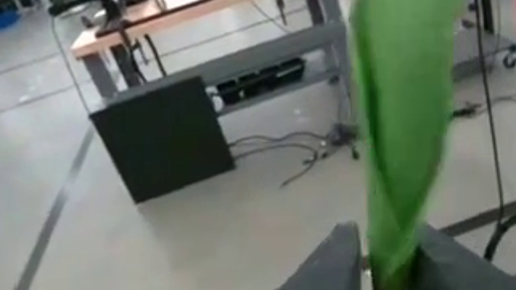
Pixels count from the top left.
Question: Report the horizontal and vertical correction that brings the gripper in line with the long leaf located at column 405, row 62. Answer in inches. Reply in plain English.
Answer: 0.1 inches right and 1.6 inches up, then it's aligned.

